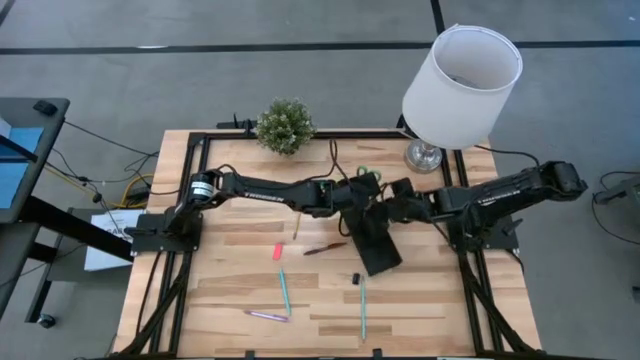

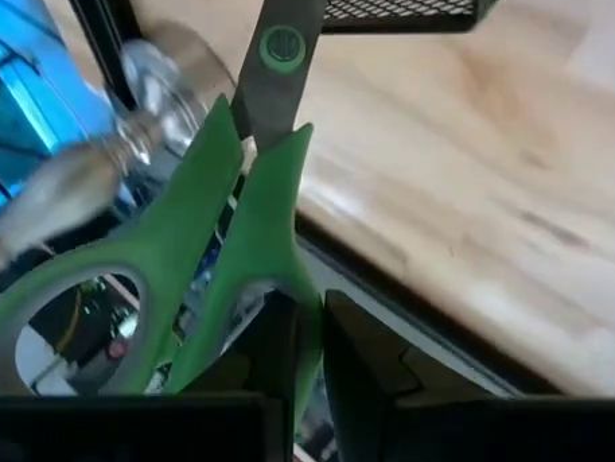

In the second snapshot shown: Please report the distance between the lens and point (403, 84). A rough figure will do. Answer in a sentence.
In camera coordinates, point (403, 84) has a depth of 24 centimeters.
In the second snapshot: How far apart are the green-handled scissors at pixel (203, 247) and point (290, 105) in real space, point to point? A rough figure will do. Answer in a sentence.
The vector from the green-handled scissors at pixel (203, 247) to point (290, 105) has a length of 4 centimeters.
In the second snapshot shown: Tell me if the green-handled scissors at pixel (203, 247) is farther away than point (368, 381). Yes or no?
Yes.
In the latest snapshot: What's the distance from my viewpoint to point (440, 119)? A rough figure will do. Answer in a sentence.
Along the camera's viewing axis, point (440, 119) is 24 centimeters out.
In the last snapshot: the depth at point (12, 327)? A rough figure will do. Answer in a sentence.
The distance between the camera and point (12, 327) comes out to 9 centimeters.
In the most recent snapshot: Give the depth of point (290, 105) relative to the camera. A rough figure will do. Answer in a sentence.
The range from the camera to point (290, 105) is 11 centimeters.
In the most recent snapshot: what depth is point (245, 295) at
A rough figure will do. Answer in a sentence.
Point (245, 295) has a depth from the camera of 10 centimeters.
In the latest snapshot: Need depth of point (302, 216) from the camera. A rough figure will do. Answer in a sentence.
The distance between the camera and point (302, 216) comes out to 42 centimeters.
